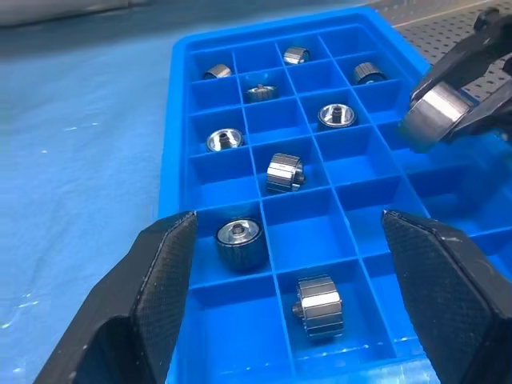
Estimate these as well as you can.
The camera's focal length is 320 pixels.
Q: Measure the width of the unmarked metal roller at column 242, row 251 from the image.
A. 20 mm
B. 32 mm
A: B
